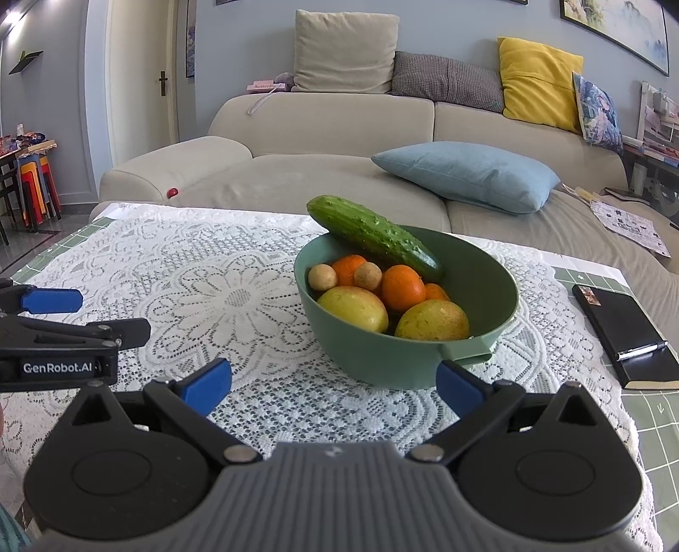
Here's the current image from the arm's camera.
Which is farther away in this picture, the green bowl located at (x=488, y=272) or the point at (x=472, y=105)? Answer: point at (x=472, y=105)
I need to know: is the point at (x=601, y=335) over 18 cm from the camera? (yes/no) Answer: Yes
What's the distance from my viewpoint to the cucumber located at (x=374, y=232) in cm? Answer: 30.5
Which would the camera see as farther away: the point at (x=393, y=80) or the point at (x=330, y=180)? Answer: point at (x=393, y=80)
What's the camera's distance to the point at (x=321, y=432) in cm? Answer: 22.0
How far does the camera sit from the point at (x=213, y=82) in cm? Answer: 133.7
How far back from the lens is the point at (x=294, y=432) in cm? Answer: 21.9
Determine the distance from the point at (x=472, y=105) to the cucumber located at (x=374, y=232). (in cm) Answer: 115.0
